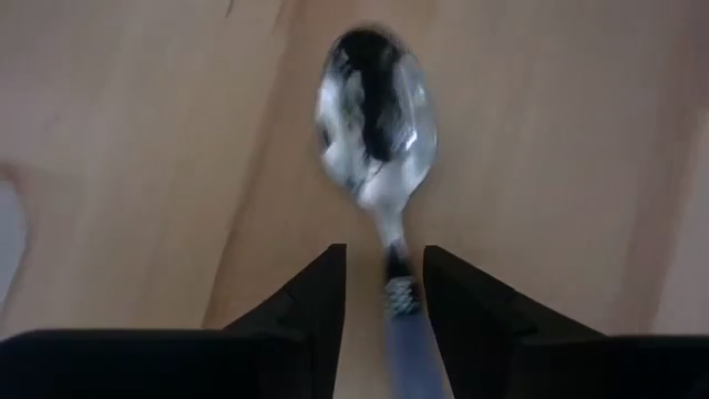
I'd like the distance from the camera to point 442,121.
[A] 4.7 inches [B] 9.5 inches [C] 39.2 inches [D] 19.3 inches
A
For this image, determine the depth of the silver spoon at 374,111.
[A] 4.0 inches [B] 0.9 inches [C] 8.6 inches [D] 1.9 inches
A
How far does point 582,87 lie from the point of view of this shot?
[A] 4.7 inches [B] 1.3 inches [C] 2.5 inches
A
How far does point 122,65 lie from the point of view of this shot?
[A] 4.5 inches [B] 7.7 inches [C] 13.0 inches
A
What's the depth of point 382,147 in this frame?
[A] 1.3 inches [B] 2.3 inches [C] 0.7 inches [D] 4.0 inches
D
What's the camera's distance to point 201,34?
[A] 4.6 inches [B] 7.6 inches [C] 12.5 inches
A
